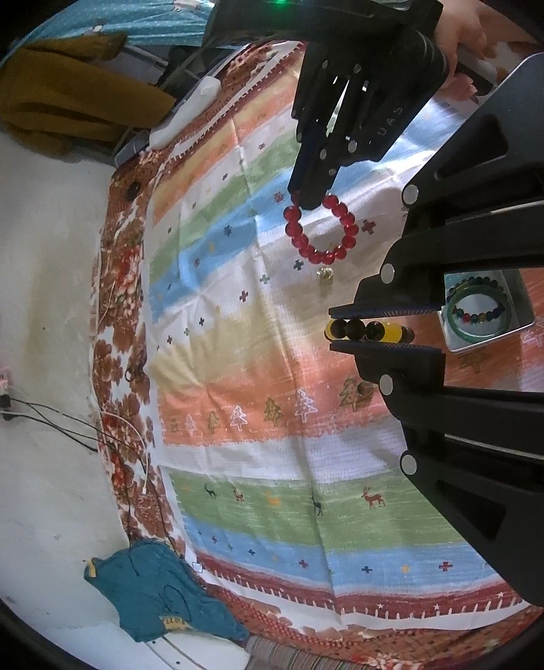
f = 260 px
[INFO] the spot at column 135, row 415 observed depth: 62 centimeters
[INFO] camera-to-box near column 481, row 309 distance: 21 centimeters
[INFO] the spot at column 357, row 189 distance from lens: 31 centimeters
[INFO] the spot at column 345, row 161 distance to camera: 12 centimeters
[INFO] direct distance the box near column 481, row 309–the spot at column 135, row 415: 78 centimeters
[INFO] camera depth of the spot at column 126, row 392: 66 centimeters
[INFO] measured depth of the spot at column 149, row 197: 78 centimeters
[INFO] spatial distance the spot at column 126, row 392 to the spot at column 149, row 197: 69 centimeters
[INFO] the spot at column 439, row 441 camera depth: 6 centimeters
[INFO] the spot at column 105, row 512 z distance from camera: 59 centimeters
